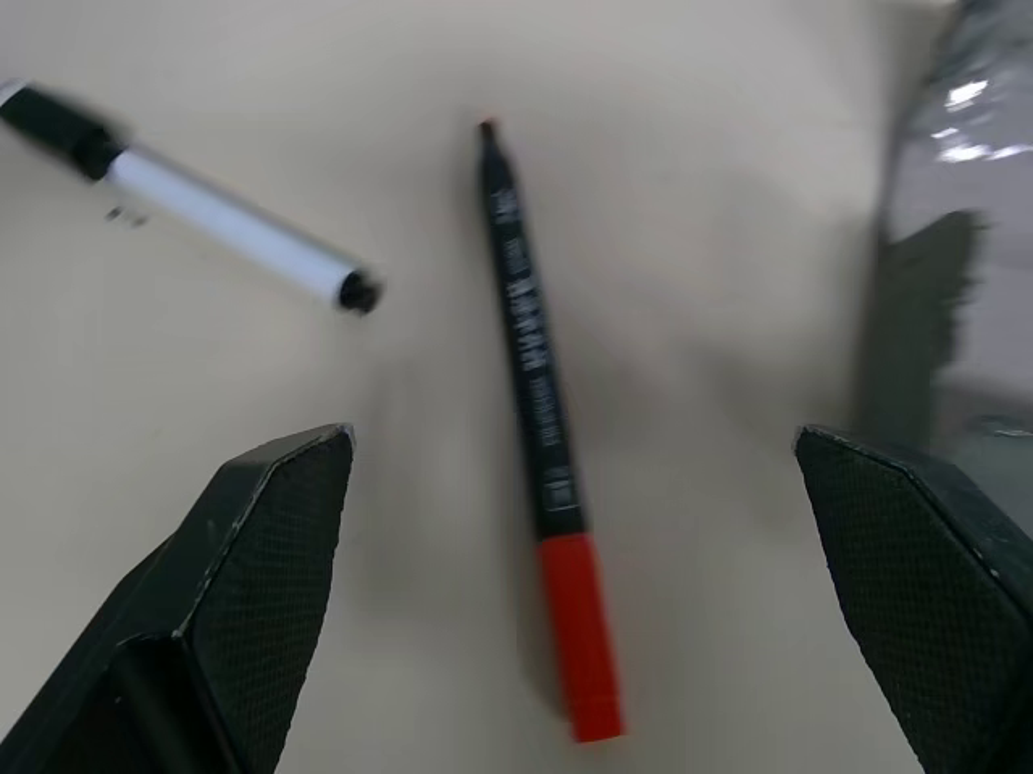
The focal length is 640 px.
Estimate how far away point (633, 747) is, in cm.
11.1
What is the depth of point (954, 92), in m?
0.154
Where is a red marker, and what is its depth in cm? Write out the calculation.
Pixel: (533, 405)
Opposite edges: (490, 119), (599, 740)
Size in the image = √((599 − 490)² + (740 − 119)²) = 630 px
True size ≈ 13.2 cm
Depth = focal length × true size ÷ size in the image = 640 × 13.2 ÷ 630 = 13.4 cm
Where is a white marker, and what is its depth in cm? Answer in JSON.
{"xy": [226, 226], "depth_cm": 14.7}
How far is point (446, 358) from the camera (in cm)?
13.8
